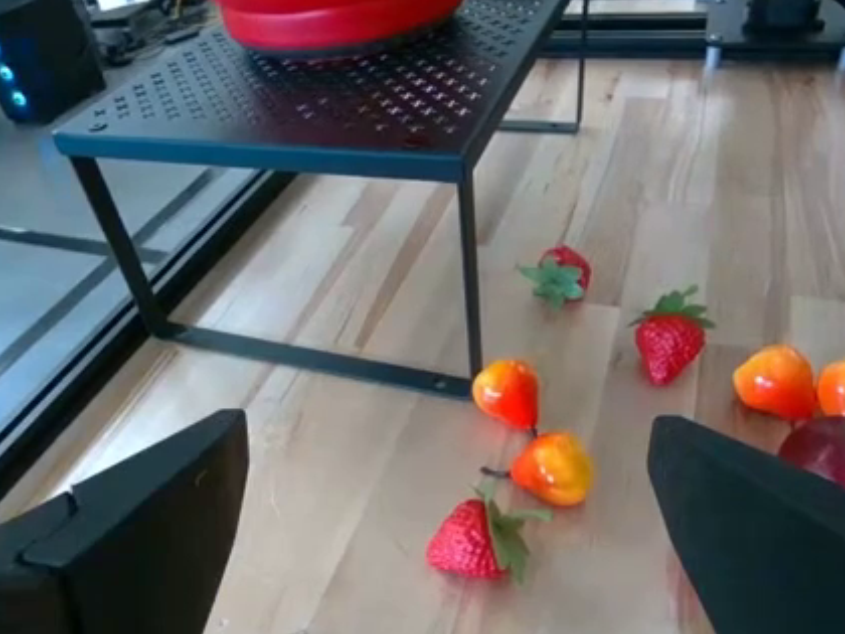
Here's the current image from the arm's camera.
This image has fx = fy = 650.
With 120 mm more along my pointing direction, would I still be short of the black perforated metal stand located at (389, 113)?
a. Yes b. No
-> a
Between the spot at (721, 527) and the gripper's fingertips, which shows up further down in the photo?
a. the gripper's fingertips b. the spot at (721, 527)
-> b
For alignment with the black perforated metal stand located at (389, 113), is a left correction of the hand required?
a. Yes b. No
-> a
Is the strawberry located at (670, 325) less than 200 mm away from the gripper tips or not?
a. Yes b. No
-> b
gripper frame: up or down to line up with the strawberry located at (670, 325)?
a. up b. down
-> b
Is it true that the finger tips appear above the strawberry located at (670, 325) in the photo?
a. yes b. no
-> b
